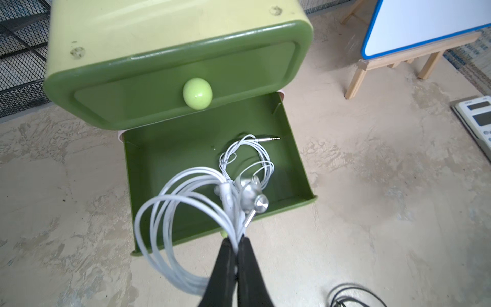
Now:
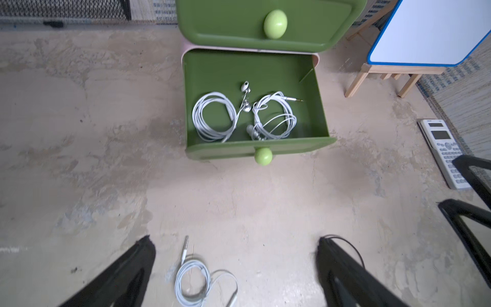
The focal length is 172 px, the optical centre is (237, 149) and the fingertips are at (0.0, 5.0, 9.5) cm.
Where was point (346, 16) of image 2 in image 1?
[292, 52]
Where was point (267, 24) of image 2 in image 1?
[186, 98]
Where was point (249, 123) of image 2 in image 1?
[215, 185]
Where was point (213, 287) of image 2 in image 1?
out of view
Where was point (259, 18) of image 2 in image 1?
[178, 90]
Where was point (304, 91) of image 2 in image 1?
[279, 125]
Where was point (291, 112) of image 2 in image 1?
[267, 157]
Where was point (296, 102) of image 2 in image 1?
[271, 141]
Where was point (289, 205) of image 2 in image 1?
[288, 253]
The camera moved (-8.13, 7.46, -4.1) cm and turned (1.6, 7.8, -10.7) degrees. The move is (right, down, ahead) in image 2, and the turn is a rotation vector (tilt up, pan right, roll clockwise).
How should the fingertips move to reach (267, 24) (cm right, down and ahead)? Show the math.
In image 1: (186, 98)
Lens distortion: small
Corrected for the turn = (186, 98) rotated by (-1.6, -7.8, 10.7) degrees = (171, 90)
Shift in x = 171 − 267 = -96 px
Pixels from centre = 171 − 237 = -66 px
Depth = (focal length × move right − pixels from centre × move ahead) ÷ shift = (172 × (-8.13) − (-66) × (-4.1)) ÷ (-96) = (-1398.36 − 270.6) ÷ (-96) = -1668.96 ÷ (-96) = 17.4 cm
Right of the camera ≈ 3.1 cm
Down from the camera ≈ -11.9 cm
From the fingertips = (right, down, depth) − fingertips = (3.1, -11.9, 17.4) − (0.0, 5.0, 9.5) = (3.1, -16.9, 7.9) cm
Would the fingertips close on that exact spot? no
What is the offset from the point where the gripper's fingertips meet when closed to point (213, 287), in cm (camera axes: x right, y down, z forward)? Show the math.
In image 1: out of view, so can't triangulate
Estimated depth ≈ 24.8 cm
Right of the camera ≈ -3.4 cm
Down from the camera ≈ 18.7 cm
From the fingertips = (right, down, depth) − fingertips = (-3.4, 18.7, 24.8) − (0.0, 5.0, 9.5) = (-3.4, 13.7, 15.3) cm
Would the fingertips close on that exact spot? no
